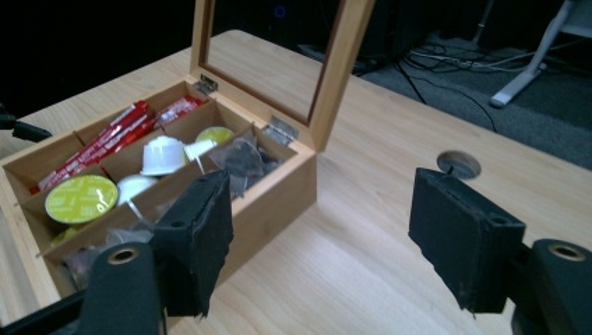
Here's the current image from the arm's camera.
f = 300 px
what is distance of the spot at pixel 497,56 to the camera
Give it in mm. ~1763 millimeters.
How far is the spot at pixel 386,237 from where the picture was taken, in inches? ~11.8 inches.
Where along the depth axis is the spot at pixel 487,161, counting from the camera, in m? ~0.363 meters.
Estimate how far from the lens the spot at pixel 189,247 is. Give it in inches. ~2.6 inches.
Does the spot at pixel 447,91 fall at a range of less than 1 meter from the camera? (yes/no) No.
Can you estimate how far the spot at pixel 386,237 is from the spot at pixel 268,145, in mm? ~150 millimeters.
